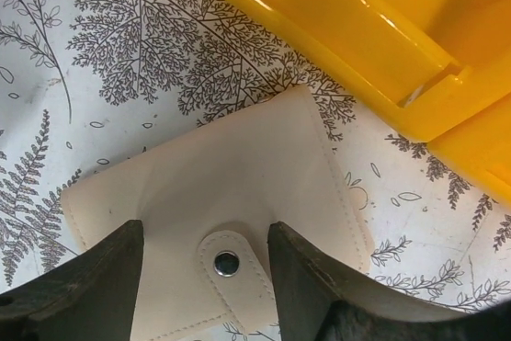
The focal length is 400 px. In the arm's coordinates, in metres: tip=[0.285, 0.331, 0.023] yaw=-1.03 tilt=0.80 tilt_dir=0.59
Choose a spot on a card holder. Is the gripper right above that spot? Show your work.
Card holder: at (219, 187)
Where the gripper would land: (205, 230)
Error right in the image: about 0.005 m
Error up in the image: about 0.017 m
Image right, in the arm's axes = (cos(yaw), sin(yaw)) = (cos(-1.03), sin(-1.03)) = (0.515, -0.857)
Image up, in the arm's axes = (-sin(yaw), cos(yaw)) = (0.857, 0.515)
Move = error right * image right + error up * image up = 0.005 * (0.515, -0.857) + 0.017 * (0.857, 0.515) = (0.017, 0.004) m
Goal = tip + move = (0.285, 0.331) + (0.017, 0.004) = (0.302, 0.335) m
Length of the move = sqrt(0.017^2 + 0.004^2) = 0.017 m
Lined up (within 0.02 m)? 0.017 < 0.02, so yes
